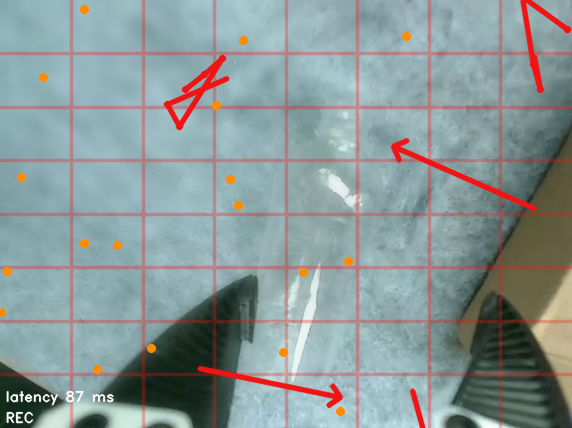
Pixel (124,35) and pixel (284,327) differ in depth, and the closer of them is pixel (124,35).
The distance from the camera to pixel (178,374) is 9 cm.
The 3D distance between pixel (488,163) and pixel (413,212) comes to 4 cm.
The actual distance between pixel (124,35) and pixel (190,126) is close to 4 cm.
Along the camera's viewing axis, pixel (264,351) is 21 cm out.
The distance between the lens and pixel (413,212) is 18 cm.
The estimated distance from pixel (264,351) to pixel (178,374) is 13 cm.
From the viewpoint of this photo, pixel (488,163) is 17 cm away.
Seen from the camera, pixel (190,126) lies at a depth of 17 cm.
